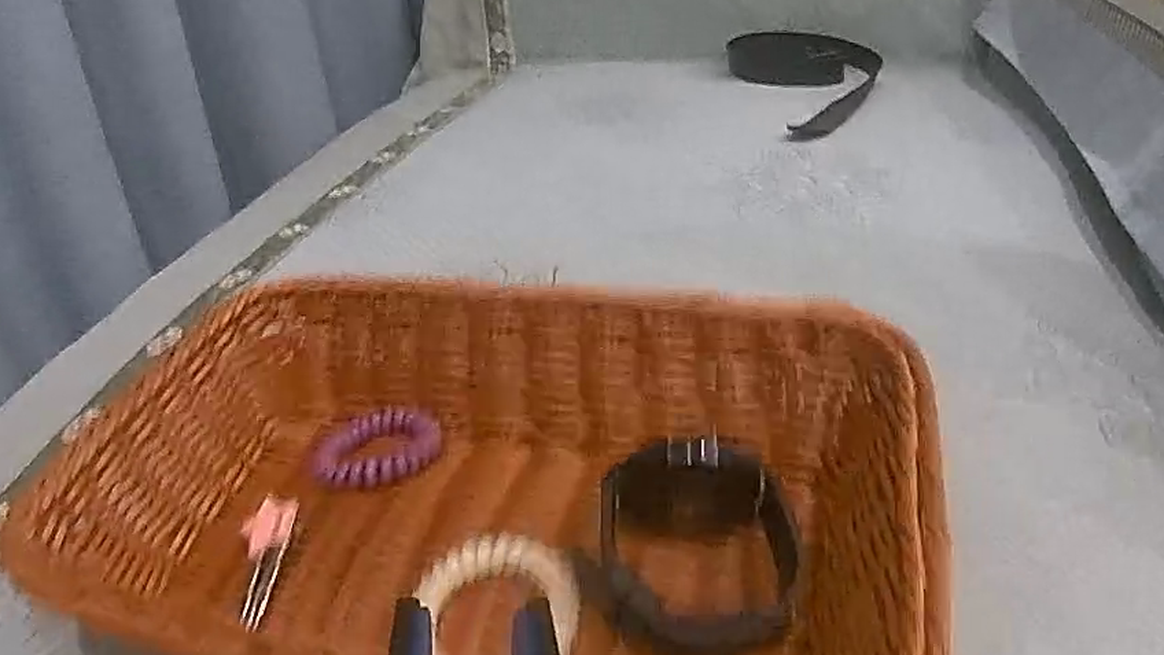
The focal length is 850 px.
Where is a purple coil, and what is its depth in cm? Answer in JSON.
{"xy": [335, 467], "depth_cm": 32.7}
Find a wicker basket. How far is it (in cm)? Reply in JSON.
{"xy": [541, 381], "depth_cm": 33.5}
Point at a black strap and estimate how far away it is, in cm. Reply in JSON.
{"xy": [769, 58], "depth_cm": 83.2}
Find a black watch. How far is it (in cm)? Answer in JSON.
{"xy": [678, 485], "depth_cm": 25.0}
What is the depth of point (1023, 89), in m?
0.702
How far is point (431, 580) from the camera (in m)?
0.265
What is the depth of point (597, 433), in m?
0.330
